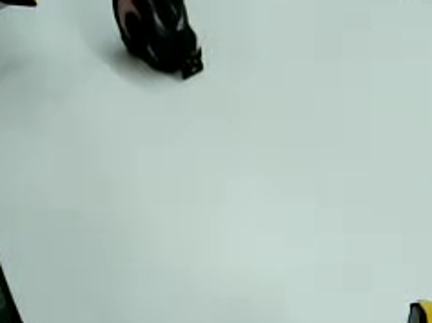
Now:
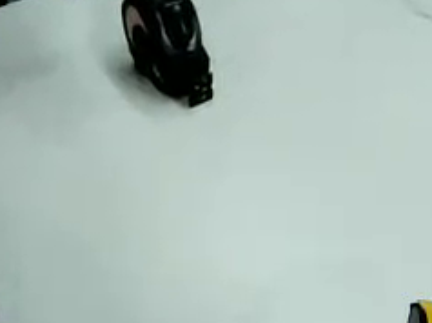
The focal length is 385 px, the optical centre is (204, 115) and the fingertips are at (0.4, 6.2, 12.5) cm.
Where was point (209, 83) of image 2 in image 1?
[199, 56]
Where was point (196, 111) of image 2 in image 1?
[189, 85]
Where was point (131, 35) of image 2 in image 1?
[123, 21]
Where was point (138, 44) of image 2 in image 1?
[131, 29]
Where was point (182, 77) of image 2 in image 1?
[173, 54]
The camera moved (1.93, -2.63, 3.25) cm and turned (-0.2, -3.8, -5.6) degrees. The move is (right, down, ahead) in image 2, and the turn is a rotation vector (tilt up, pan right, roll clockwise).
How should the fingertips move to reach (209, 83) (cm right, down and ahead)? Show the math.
Same point in image 1: (199, 56)
Lens distortion: small
Corrected for the turn = (199, 56) rotated by (0.2, 3.8, 5.6) degrees = (230, 56)
Shift in y = 56 - 83 = -27 px
Pixels from centre = 56 - 115 = -59 px
Depth = (focal length * move down - pixels from centre * move ahead) / shift = (385 * (-2.63) - (-59) * 3.25) / (-27) = (-1012.55 - (-191.75)) / (-27) = -820.8 / (-27) = 30.4 cm
Right of the camera = (x - centre x) * depth / focal length = (209 - 204) * 30.4 / 385 = 0.4 cm
Down from the camera = (y - centre y) * depth / focal length = (83 - 115) * 30.4 / 385 = -2.5 cm
From the fingertips = (right, down, depth) - fingertips = (0.4, -2.5, 30.4) - (0.4, 6.2, 12.5) = (0.0, -8.7, 17.9) cm
Is that point where the fingertips would close? no
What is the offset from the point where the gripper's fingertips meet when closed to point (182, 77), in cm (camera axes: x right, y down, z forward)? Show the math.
Same point in image 1: (173, 54)
Lens distortion: small
Corrected for the turn = (173, 54) rotated by (0.2, 3.8, 5.6) degrees = (205, 51)
Shift in y = 51 - 77 = -26 px
Pixels from centre = 51 - 115 = -64 px
Depth = (focal length * move down - pixels from centre * move ahead) / shift = (385 * (-2.63) - (-64) * 3.25) / (-26) = (-1012.55 - (-208)) / (-26) = -804.55 / (-26) = 30.9 cm
Right of the camera = (x - centre x) * depth / focal length = (182 - 204) * 30.9 / 385 = -1.8 cm
Down from the camera = (y - centre y) * depth / focal length = (77 - 115) * 30.9 / 385 = -3.0 cm
From the fingertips = (right, down, depth) - fingertips = (-1.8, -3.0, 30.9) - (0.4, 6.2, 12.5) = (-2.2, -9.2, 18.4) cm
Is that point where the fingertips would close? no
